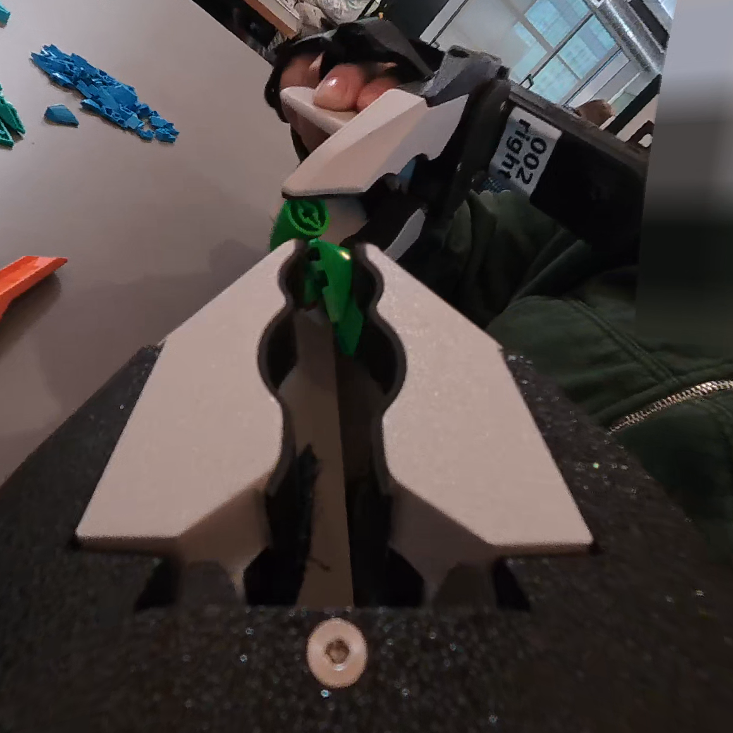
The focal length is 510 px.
### Compared with the desk near x=131, y=191, is pixel x=8, y=183 farther from the camera?
no

### For this image, is the camera closer to pixel x=554, y=111 or not, when compared with pixel x=386, y=167?
no

### Tell me the distance between the camera and pixel x=174, y=581. Reply in plain English.
Somewhere near 6.5 cm.

### What's nearer the camera in this picture, pixel x=209, y=553 or pixel x=198, y=0? Reply in plain English.
Pixel x=209, y=553 sits closer.

### Report the depth value at pixel x=311, y=305. Reply in plain English.
Approximately 14.3 cm.

